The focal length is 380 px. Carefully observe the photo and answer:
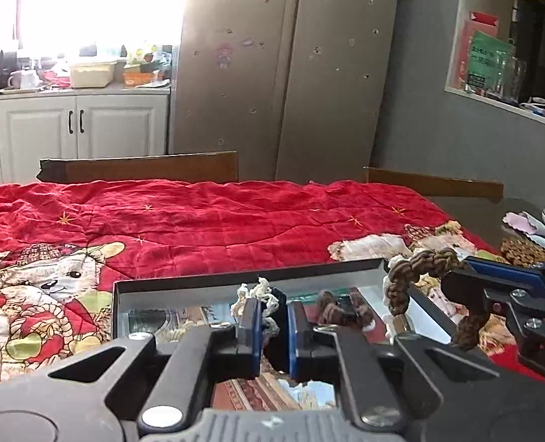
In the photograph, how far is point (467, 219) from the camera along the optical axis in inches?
29.72

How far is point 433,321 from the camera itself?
37.0 centimetres

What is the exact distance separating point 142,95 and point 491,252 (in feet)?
5.264

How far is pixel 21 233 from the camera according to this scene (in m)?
0.447

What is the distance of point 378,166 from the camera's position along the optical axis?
1.775 m

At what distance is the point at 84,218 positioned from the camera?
1.670 ft

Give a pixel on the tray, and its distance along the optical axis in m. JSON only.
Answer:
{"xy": [127, 296], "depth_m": 0.349}

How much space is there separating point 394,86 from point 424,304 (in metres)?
1.475

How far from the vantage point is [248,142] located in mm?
1523

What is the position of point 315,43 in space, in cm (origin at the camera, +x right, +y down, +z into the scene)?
(17.5, -72.9, 141.7)

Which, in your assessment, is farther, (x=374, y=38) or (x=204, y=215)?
(x=374, y=38)

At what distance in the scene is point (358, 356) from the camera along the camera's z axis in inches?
3.27

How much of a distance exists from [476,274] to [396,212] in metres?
0.525

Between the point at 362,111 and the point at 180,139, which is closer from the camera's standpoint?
the point at 180,139

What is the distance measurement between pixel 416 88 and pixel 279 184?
1083mm

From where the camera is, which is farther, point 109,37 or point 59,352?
point 109,37

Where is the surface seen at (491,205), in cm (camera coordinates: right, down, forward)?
(58.5, -4.1, 88.0)

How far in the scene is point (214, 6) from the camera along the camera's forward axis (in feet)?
4.070
